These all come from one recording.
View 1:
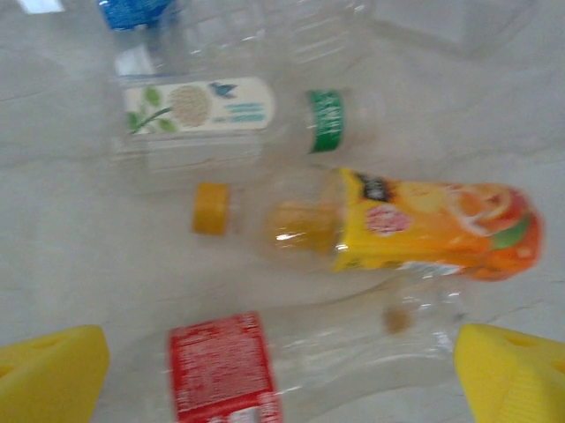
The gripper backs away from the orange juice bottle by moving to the left.
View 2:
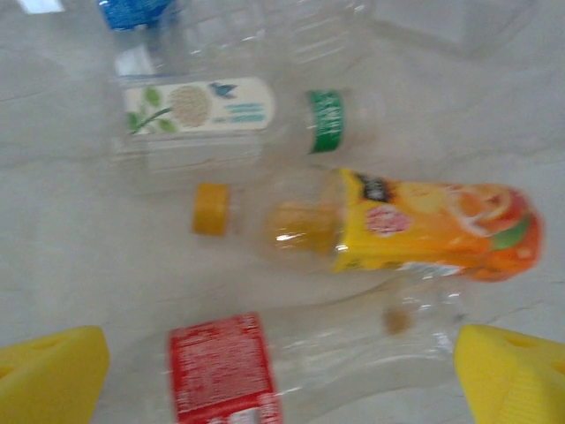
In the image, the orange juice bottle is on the right.
